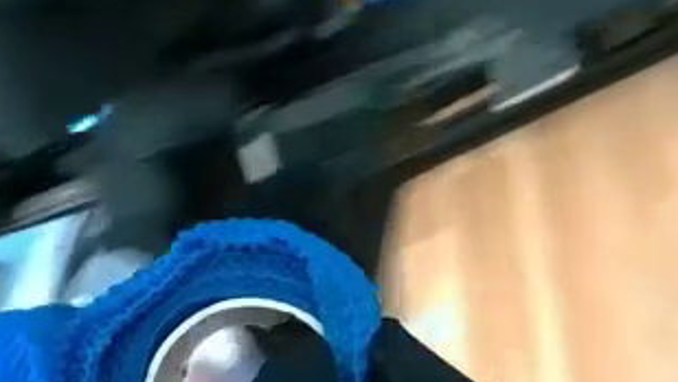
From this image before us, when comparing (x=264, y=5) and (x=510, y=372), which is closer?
(x=264, y=5)

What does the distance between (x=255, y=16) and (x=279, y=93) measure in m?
0.017

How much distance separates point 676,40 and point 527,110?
9.4 centimetres

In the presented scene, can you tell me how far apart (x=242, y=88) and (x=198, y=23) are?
0.018 m

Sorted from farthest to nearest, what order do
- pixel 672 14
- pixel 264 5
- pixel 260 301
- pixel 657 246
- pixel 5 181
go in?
pixel 672 14, pixel 657 246, pixel 5 181, pixel 264 5, pixel 260 301

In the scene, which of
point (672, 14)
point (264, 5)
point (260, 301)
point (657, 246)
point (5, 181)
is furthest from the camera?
point (672, 14)

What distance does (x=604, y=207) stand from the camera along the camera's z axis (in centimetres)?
40.3

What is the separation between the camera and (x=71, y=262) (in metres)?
0.425

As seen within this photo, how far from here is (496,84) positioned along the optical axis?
49.1cm

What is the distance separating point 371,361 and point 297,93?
0.079 metres

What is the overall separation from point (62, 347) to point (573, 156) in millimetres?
376

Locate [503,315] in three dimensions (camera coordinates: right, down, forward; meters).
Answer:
(0.090, 0.069, 0.401)

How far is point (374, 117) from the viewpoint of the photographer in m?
0.153

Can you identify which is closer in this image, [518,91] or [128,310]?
[128,310]

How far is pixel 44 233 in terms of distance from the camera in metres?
0.480

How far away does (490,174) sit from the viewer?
1.550 feet

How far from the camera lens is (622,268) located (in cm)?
37.3

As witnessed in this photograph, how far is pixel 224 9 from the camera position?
0.480 feet

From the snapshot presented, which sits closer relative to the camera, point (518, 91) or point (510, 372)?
point (510, 372)

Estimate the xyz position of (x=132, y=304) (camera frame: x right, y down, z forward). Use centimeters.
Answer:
(-3.3, 1.8, 10.9)

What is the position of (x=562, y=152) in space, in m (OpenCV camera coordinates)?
(0.133, -0.022, 0.445)

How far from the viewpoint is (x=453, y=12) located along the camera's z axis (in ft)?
0.480
